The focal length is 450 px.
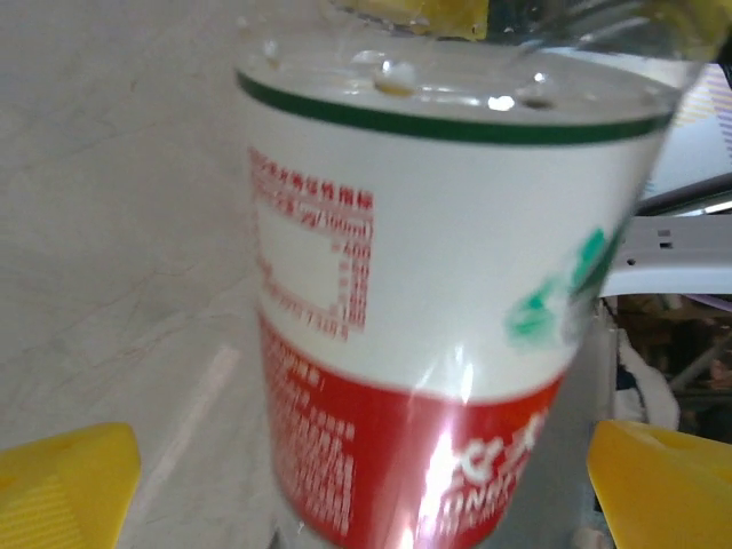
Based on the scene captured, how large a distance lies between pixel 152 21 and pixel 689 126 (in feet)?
1.987

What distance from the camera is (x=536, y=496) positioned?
0.539m

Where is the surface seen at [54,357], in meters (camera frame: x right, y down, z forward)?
(-0.155, 0.041, 0.225)

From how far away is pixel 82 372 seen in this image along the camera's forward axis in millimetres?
233

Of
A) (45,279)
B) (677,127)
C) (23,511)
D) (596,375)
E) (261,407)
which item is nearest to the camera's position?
(23,511)

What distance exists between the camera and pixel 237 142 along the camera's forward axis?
0.333 meters

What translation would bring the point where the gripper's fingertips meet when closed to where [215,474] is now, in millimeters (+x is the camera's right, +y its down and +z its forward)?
(-89, 86, 179)

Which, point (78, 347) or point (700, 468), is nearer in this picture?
point (700, 468)

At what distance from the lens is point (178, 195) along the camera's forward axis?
0.958ft

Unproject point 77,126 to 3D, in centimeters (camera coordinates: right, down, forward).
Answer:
(-16.2, -8.6, 25.5)

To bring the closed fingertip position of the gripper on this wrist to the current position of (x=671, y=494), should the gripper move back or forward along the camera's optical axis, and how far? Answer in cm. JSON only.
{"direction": "back", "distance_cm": 2.3}

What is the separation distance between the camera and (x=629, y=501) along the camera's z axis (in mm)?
81

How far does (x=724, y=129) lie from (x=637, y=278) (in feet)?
1.218

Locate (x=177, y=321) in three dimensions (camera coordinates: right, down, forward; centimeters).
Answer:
(-11.1, 2.8, 27.5)

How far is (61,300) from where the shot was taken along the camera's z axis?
233mm

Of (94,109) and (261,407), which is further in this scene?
(261,407)

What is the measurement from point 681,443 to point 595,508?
72.1 cm

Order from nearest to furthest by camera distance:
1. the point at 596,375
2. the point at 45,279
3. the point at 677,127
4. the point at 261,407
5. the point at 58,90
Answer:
the point at 45,279
the point at 58,90
the point at 261,407
the point at 677,127
the point at 596,375

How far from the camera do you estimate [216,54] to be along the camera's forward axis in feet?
1.101

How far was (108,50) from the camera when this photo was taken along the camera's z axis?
0.908 ft

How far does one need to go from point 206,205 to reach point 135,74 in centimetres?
9.3

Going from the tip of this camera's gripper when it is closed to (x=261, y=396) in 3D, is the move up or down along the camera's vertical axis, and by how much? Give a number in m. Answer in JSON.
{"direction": "down", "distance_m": 0.047}

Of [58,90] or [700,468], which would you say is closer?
[700,468]

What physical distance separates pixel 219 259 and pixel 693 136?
1.968ft

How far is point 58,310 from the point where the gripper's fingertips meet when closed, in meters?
0.210

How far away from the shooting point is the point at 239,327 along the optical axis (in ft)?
0.997

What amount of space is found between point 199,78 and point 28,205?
0.151 metres
